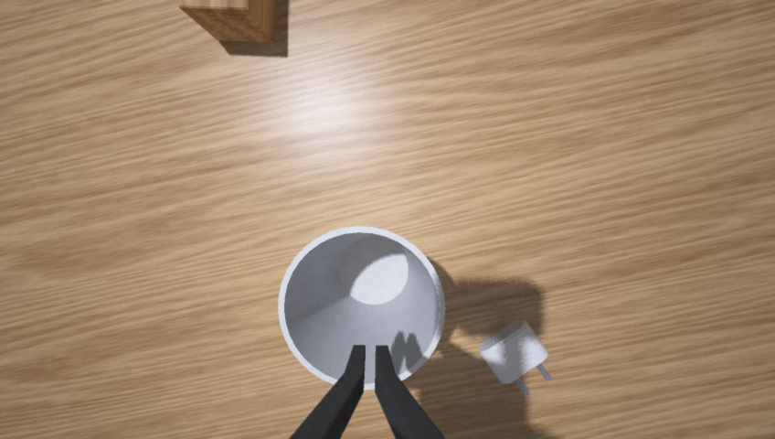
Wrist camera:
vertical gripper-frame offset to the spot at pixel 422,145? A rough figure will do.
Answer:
up by 8 cm
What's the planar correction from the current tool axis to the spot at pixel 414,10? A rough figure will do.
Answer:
right by 3 cm, up by 17 cm
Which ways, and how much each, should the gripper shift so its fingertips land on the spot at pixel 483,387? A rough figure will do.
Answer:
right by 8 cm, down by 10 cm, forward by 9 cm
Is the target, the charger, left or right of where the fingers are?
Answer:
right
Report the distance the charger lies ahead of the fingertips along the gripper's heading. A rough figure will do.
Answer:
8 cm
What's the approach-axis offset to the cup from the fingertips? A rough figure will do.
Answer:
10 cm
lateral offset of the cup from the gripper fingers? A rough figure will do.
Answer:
left by 1 cm
